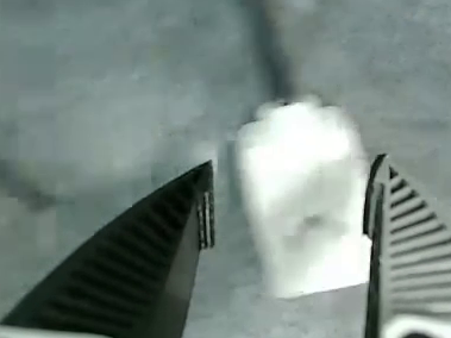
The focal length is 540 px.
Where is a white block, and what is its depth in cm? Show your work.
Position in the image: (300, 202)
Endpoints: (289, 102), (326, 291)
Size in pixels = √((326 − 289)² + (291 − 102)²) = 193 px
True size ≈ 5.3 cm
Depth = focal length × true size / size in pixels = 540 × 5.3 / 193 = 14.8 cm
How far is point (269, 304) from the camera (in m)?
0.17
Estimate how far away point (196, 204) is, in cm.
11.5
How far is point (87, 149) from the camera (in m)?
0.15
